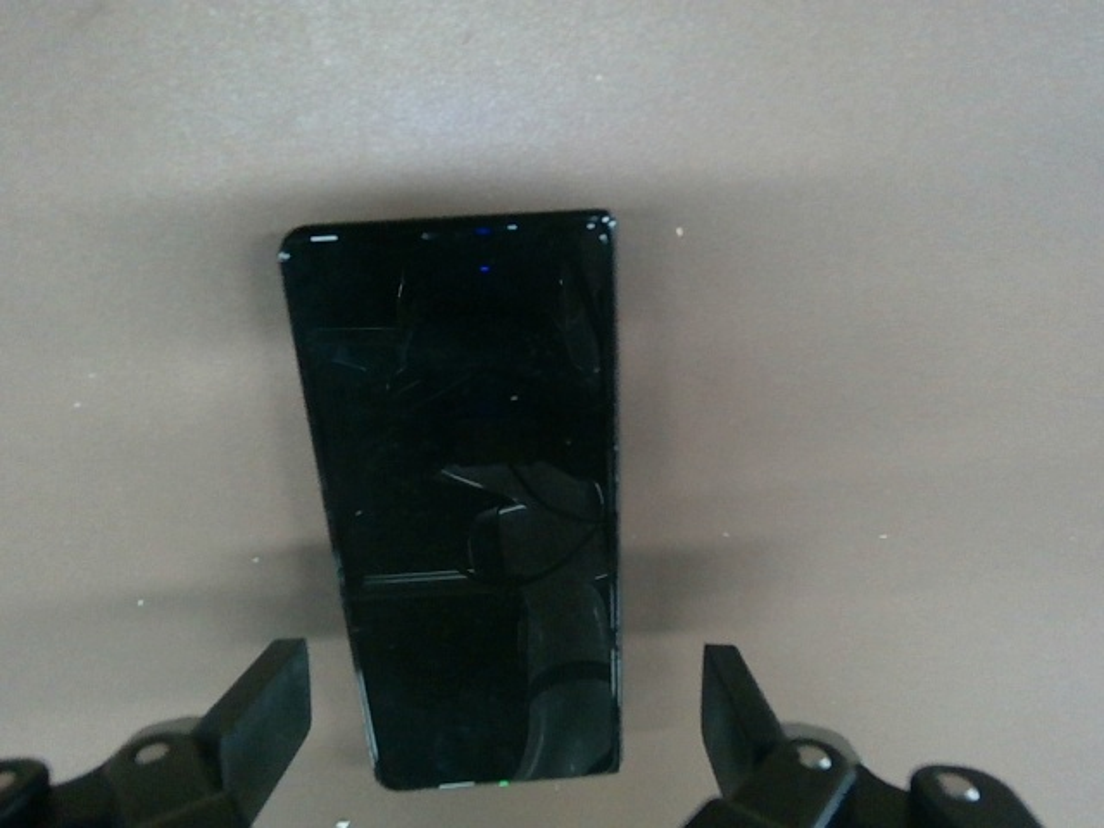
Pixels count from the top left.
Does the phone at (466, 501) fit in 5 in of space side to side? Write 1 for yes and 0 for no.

1

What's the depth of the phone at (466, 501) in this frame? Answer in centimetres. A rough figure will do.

16 cm

